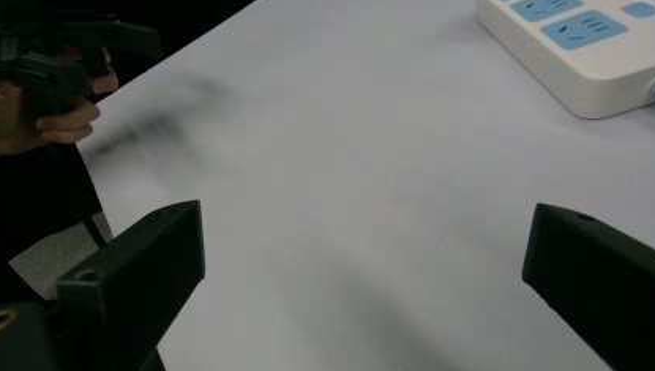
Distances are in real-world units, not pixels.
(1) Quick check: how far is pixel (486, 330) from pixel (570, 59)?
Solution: about 15.9cm
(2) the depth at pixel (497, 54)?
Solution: about 26.2cm
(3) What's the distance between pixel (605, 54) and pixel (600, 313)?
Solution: about 18.0cm
